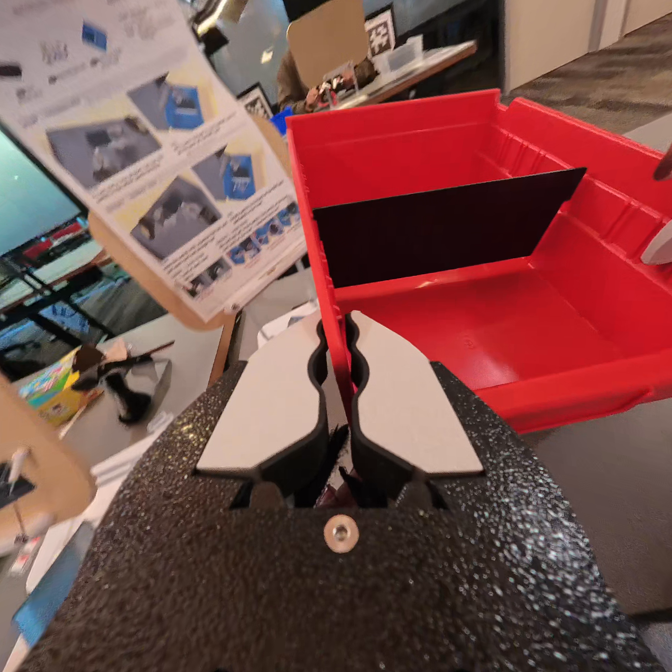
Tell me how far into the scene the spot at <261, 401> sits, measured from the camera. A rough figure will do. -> 0.08 m.
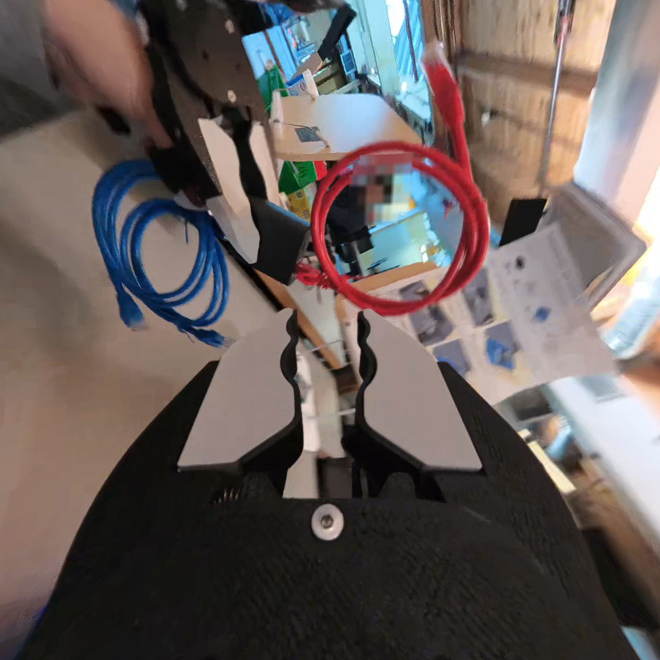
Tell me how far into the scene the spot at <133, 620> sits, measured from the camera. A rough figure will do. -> 0.04 m.
